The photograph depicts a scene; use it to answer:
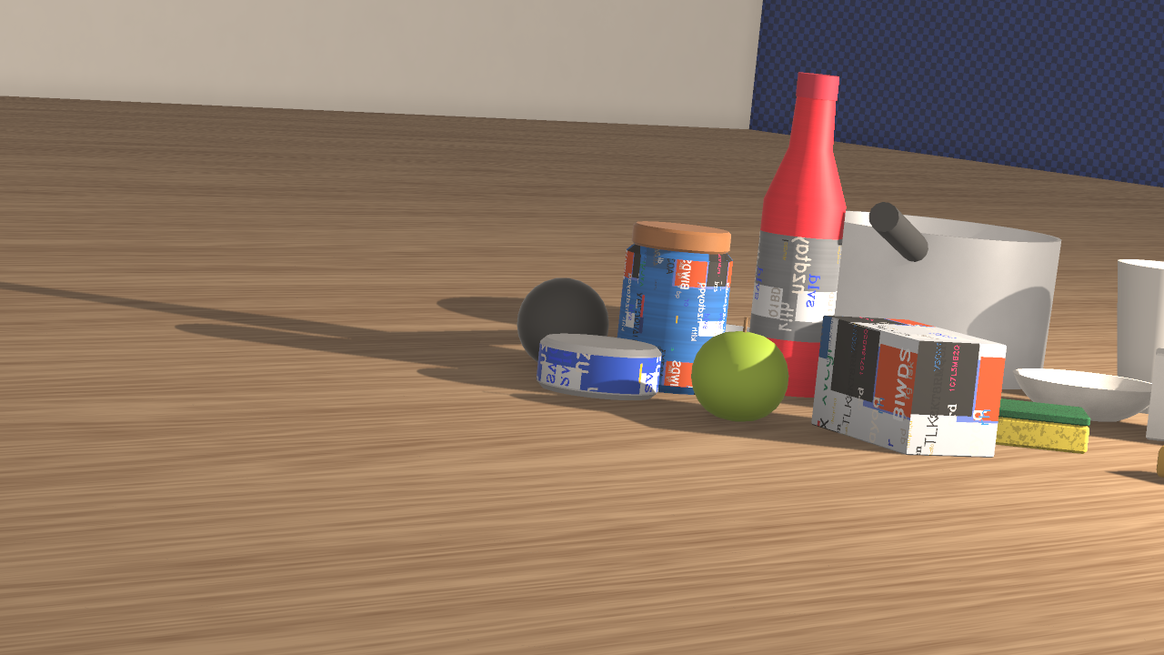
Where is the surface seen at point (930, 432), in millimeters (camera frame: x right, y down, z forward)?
(227, 68, 2370)

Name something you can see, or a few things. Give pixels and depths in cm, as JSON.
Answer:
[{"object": "bowl", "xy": [1087, 392], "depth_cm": 263.1}, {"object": "can", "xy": [598, 367], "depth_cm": 248.7}]

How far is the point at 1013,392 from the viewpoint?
110.04 inches

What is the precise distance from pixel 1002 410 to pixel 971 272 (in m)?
0.333

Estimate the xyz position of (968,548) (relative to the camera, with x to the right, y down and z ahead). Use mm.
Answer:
(213, 121, 2002)

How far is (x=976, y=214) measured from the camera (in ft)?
16.125

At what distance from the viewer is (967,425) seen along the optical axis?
238.2 cm

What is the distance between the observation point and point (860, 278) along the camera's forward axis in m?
2.799

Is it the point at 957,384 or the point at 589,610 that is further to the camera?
the point at 957,384

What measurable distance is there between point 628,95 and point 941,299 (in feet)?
12.040

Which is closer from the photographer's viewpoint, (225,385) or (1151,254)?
(225,385)

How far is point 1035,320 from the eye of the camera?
9.261 feet

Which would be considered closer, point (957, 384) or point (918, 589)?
point (918, 589)

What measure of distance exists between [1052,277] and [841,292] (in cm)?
17.0

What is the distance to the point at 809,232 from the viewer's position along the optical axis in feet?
8.557

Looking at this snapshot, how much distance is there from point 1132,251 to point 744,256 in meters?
0.860

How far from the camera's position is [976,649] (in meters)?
1.700

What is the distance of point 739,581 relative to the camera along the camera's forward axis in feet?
5.963
